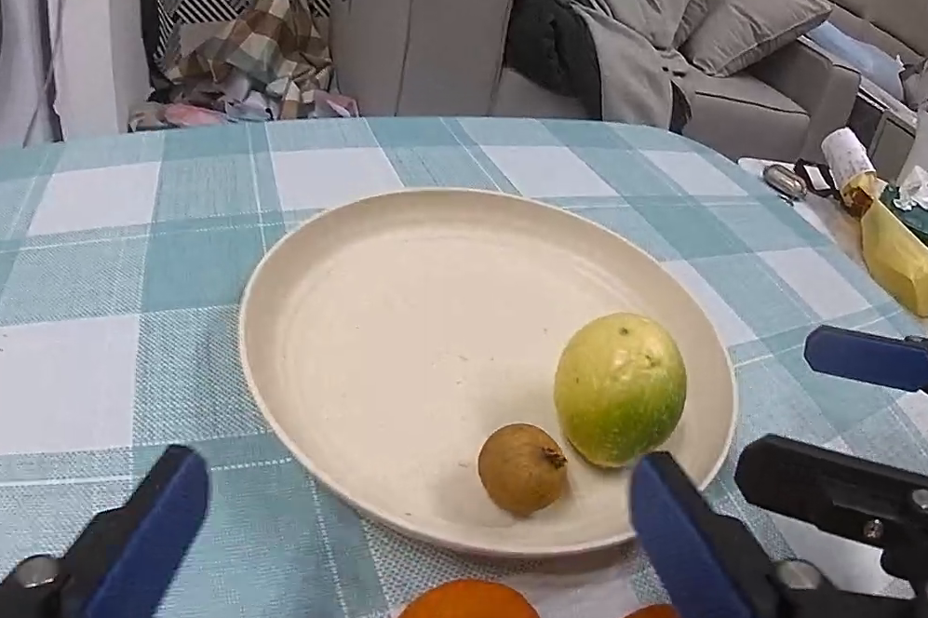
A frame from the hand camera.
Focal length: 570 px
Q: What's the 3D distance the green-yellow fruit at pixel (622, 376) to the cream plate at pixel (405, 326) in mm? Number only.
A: 96
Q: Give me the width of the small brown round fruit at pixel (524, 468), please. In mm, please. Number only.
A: 26
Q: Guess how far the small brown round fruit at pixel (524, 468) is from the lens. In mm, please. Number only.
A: 165
